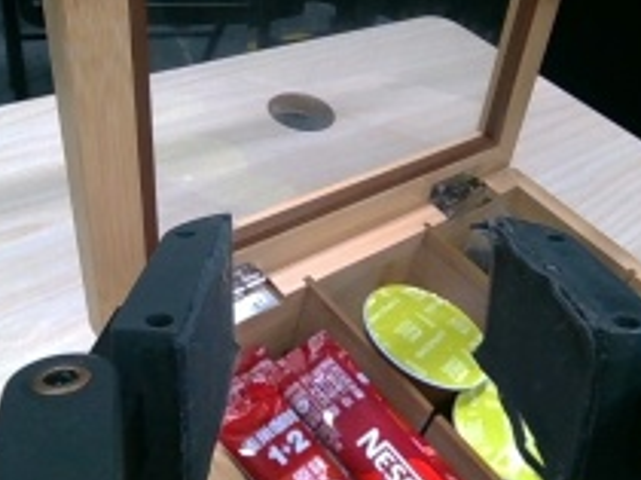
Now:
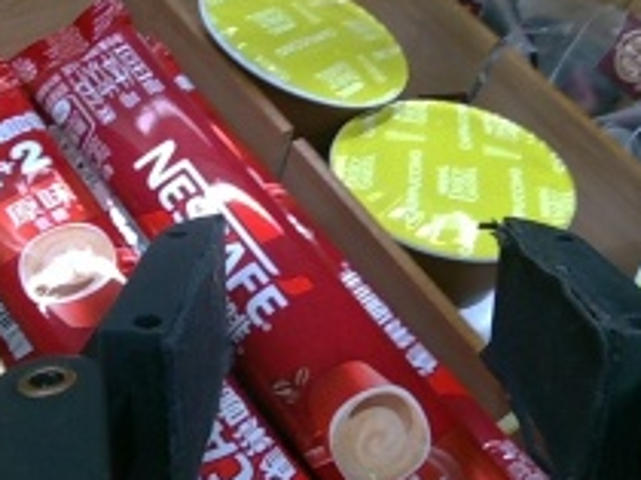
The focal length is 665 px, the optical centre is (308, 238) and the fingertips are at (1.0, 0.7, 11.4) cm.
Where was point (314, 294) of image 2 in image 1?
out of view
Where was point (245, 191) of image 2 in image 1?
[414, 454]
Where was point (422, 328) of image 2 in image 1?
out of view
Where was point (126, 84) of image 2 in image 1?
[343, 391]
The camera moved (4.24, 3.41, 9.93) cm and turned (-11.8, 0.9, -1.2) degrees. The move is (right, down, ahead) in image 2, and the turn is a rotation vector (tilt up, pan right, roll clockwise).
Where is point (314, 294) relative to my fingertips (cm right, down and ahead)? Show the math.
Same point in image 1: out of view, so can't triangulate
Depth by eye ≈ 10.9 cm
Right of the camera = (x - centre x) × depth / focal length = (314 - 308) × 10.9 / 665 = 0.1 cm
Down from the camera = (y - centre y) × depth / focal length = (294 - 238) × 10.9 / 665 = 0.9 cm
From the fingertips = (right, down, depth) - fingertips = (0.1, 0.9, 10.9) - (1.0, 0.7, 11.4) = (-0.9, 0.2, -0.5) cm
Between the fingers? yes
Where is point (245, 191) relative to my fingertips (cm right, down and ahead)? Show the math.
Same point in image 1: (414, 454)
Lens distortion: small
Corrected for the turn = (414, 454) rotated by (11.8, -0.9, 1.2) degrees = (396, 312)
Parallax in x = 396 - 245 = 151 px
Pixels from centre = 396 - 308 = 88 px
Depth = (focal length × move right - pixels from centre × move ahead) / parallax = (665 × 4.24 - 88 × 9.93) / 151 = (2819.6 - 873.84) / 151 = 1945.76 / 151 = 12.9 cm
Right of the camera = (x - centre x) × depth / focal length = (245 - 308) × 12.9 / 665 = -1.2 cm
Down from the camera = (y - centre y) × depth / focal length = (191 - 238) × 12.9 / 665 = -0.9 cm
From the fingertips = (right, down, depth) - fingertips = (-1.2, -0.9, 12.9) - (1.0, 0.7, 11.4) = (-2.2, -1.6, 1.5) cm
Between the fingers? no
